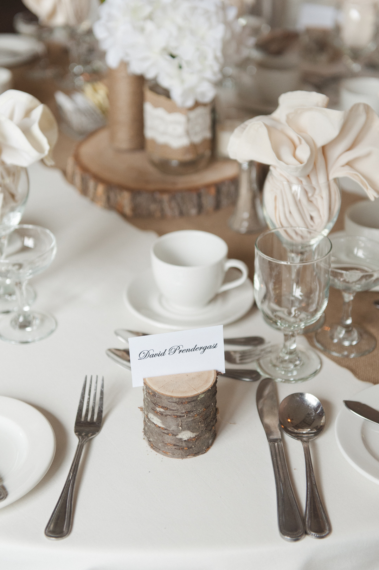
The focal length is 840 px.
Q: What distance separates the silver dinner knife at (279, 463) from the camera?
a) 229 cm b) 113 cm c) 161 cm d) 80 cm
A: d
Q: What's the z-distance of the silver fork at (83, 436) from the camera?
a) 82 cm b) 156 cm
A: a
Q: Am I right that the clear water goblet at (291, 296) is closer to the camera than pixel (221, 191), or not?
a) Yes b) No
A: a
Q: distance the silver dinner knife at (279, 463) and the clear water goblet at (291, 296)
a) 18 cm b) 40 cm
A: a
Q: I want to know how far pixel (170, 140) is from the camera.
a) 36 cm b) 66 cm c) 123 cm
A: c
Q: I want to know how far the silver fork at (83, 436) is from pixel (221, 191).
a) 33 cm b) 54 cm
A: b
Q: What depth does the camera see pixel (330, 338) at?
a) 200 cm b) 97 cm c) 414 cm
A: b
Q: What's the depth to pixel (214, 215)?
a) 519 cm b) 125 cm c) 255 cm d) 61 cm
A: b
